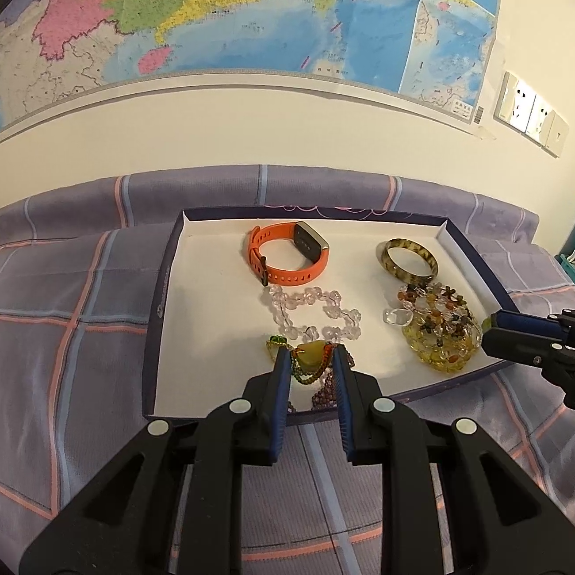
How wide must the gripper open to fit around the orange watch at 308,242 in meters? A rough figure will do. Digits only.
Answer: 0.07
How far away from the viewer does the orange watch at 308,242 sit in meters? A rough figure will do. Digits only.
Answer: 0.23
